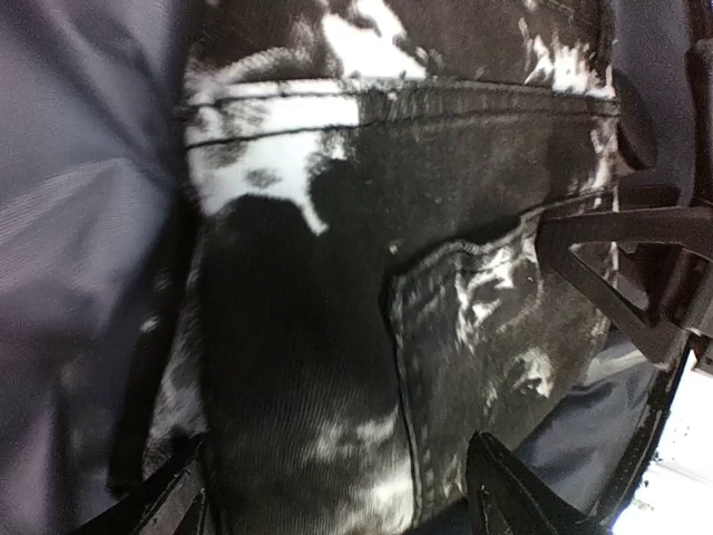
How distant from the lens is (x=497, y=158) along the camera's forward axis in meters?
0.110

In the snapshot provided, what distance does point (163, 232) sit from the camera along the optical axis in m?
0.069

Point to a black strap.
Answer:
(163, 346)

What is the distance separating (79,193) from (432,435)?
0.109 meters

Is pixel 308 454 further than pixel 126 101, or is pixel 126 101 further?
pixel 308 454

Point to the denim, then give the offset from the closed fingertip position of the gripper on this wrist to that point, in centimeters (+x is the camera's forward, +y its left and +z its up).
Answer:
(335, 334), offset (-1.8, 0.2, 3.8)

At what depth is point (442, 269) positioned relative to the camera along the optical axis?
0.100m

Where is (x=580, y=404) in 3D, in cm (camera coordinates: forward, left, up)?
(21.9, -16.5, -10.1)

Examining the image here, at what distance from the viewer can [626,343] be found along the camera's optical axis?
0.729 feet

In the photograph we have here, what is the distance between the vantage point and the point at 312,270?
0.070 m

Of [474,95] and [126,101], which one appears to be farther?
[474,95]

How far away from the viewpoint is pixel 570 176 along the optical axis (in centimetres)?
14.0

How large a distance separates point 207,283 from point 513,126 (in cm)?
10.5

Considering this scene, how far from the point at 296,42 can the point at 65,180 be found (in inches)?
1.86

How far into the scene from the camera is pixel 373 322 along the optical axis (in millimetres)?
80

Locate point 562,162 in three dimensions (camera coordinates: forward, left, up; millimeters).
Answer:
(134, -88, 40)

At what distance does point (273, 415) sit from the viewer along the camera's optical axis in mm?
75

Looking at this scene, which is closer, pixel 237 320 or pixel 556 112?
pixel 237 320

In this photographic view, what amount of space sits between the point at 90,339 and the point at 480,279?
11.0 cm
